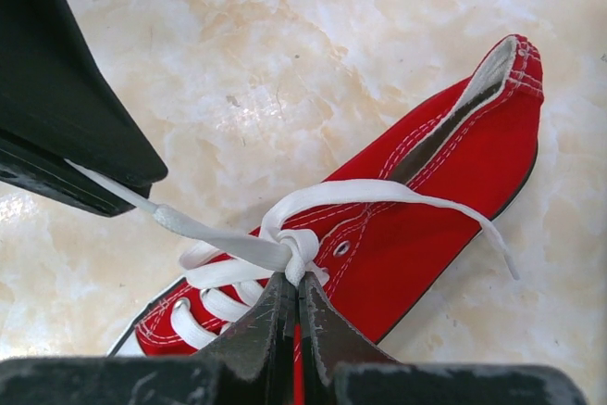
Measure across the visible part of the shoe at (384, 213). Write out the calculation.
Actual size ≈ 19.6 cm
Edge pixels: (135, 319), (536, 149)
Apparent size = √((536 − 135)² + (319 − 149)²) = 436 px
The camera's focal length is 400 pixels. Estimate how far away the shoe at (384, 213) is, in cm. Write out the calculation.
Distance = focal length × actual size ÷ apparent size = 400 × 19.6 ÷ 436 = 18.0 cm
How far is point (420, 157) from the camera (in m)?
0.16
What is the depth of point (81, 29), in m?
0.25
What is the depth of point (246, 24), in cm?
23.6
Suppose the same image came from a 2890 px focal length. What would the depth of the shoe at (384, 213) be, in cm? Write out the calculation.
Distance = focal length × actual size ÷ apparent size = 2890 × 19.6 ÷ 436 = 129.9 cm
